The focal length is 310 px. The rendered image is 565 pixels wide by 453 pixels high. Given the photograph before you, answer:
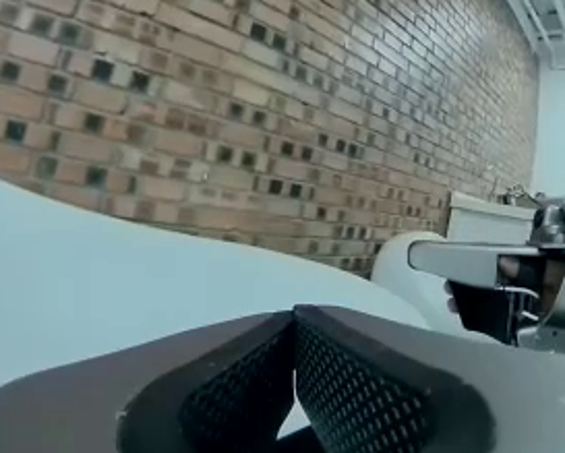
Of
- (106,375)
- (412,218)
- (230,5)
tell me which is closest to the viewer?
(106,375)

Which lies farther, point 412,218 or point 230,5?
point 412,218

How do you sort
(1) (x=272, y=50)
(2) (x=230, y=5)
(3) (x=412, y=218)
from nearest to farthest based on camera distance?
(2) (x=230, y=5) < (1) (x=272, y=50) < (3) (x=412, y=218)

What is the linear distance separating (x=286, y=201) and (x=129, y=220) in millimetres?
457

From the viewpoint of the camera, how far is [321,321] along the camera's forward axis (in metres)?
0.103

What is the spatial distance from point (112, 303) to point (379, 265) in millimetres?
893

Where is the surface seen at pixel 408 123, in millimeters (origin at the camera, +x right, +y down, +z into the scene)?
(542, -421, 1215)

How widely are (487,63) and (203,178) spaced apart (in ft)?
6.384

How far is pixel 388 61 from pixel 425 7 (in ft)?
1.447

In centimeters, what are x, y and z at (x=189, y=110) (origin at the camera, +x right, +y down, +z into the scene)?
(-23.4, -28.1, 71.5)

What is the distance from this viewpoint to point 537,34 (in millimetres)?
2204

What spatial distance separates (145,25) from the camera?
0.590m

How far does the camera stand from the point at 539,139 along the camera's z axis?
2521 mm

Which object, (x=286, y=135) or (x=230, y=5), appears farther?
(x=286, y=135)

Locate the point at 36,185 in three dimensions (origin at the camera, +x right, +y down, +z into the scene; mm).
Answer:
(-538, -64, 576)

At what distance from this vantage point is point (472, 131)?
1.594m

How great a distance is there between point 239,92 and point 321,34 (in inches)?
14.40

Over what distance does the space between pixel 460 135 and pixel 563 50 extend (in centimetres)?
238.3

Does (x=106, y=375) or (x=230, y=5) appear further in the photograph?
(x=230, y=5)

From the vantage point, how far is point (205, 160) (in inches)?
30.64

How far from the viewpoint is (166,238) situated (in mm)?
714

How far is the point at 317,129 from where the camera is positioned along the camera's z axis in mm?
954

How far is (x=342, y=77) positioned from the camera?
0.954 metres
